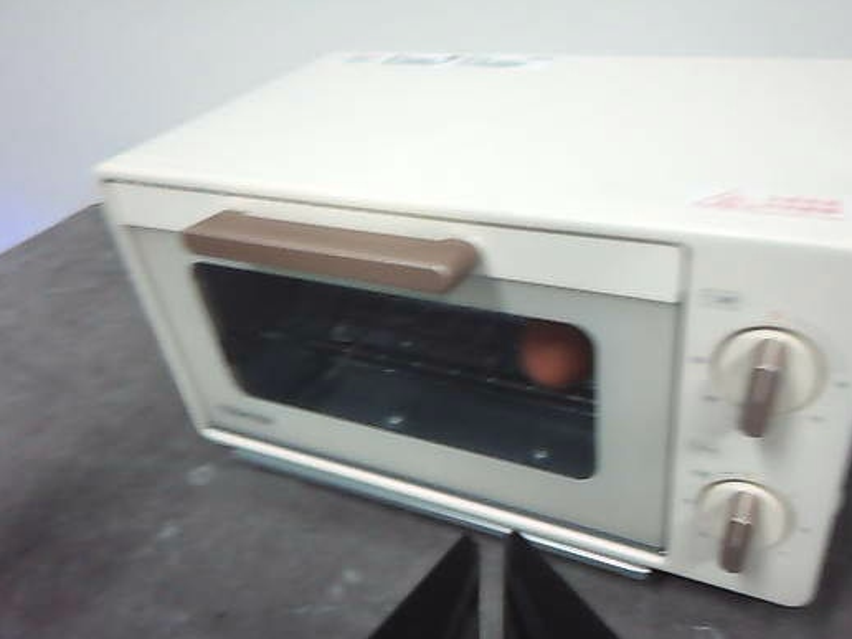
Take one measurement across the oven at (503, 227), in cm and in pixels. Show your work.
True size ≈ 27.4 cm
Edges: (494, 531), (509, 57)
Apparent size = √((509 - 494)² + (531 - 57)²) = 474 px
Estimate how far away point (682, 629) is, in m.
0.360
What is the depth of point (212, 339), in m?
0.418
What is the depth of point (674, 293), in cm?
26.9
